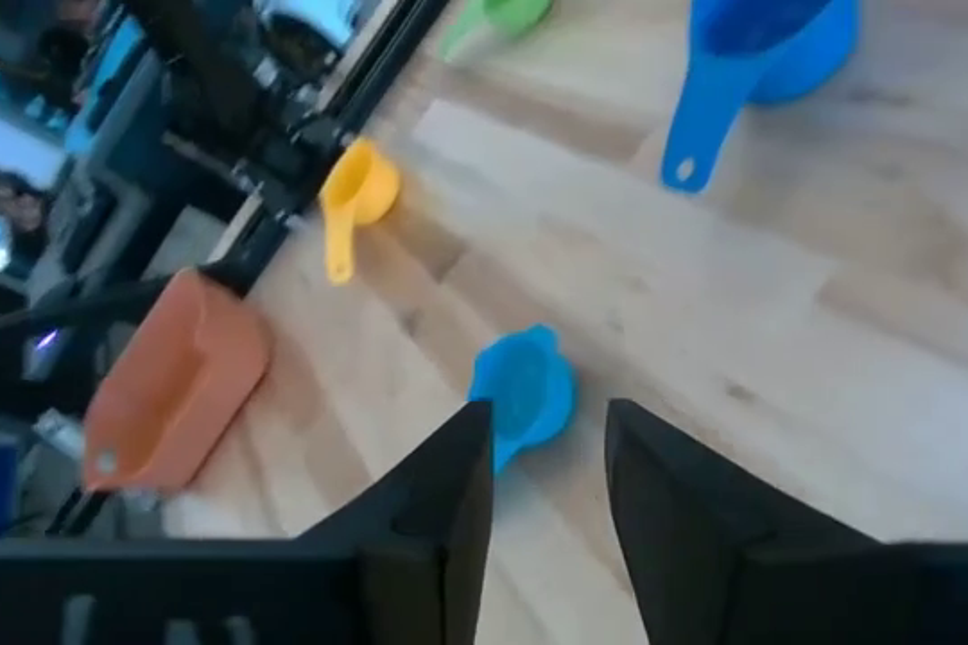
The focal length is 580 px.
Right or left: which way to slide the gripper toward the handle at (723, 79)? right
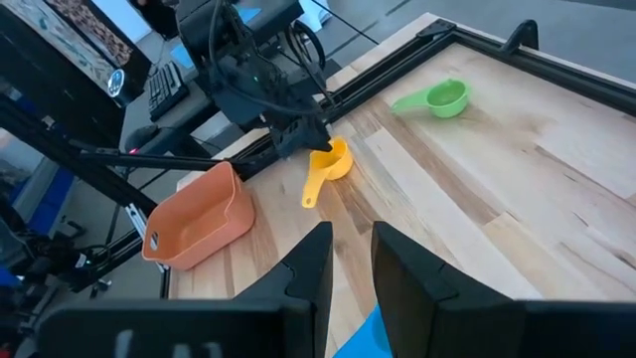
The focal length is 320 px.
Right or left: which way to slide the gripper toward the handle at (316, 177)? left
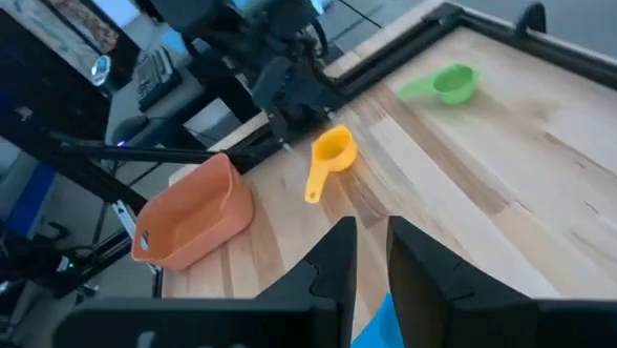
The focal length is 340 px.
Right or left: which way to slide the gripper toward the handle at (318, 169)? left
